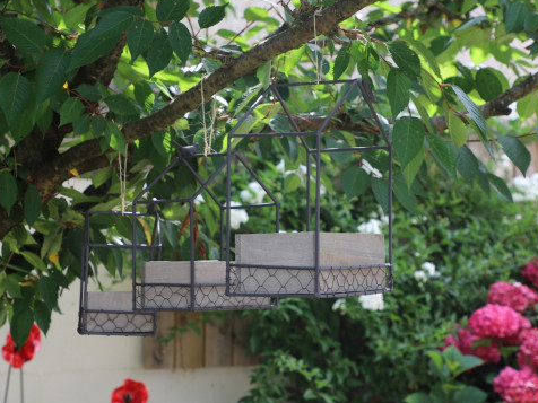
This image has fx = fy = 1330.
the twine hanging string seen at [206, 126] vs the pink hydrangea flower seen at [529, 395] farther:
the pink hydrangea flower
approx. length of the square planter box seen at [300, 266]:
0.20 m
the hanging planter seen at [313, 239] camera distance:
1.71 m
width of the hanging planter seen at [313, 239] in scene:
0.22 m
